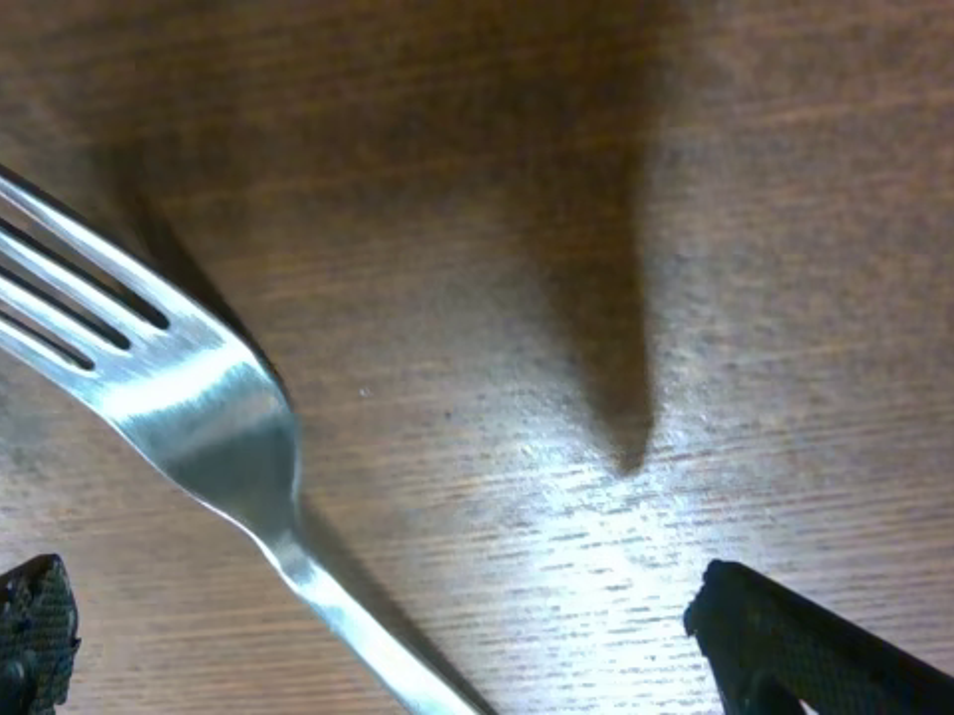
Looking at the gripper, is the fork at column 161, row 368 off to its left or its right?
Left.

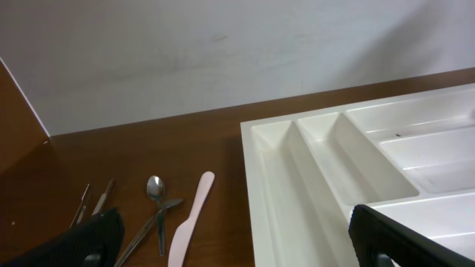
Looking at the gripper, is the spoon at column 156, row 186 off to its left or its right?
Left.

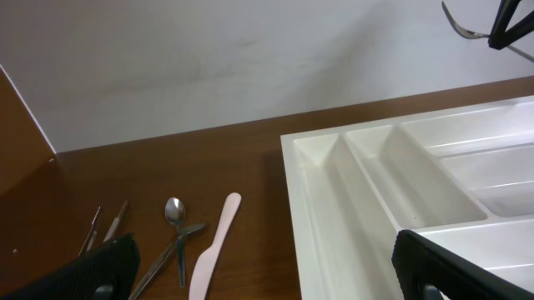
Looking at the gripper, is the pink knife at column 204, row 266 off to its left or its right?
Left.

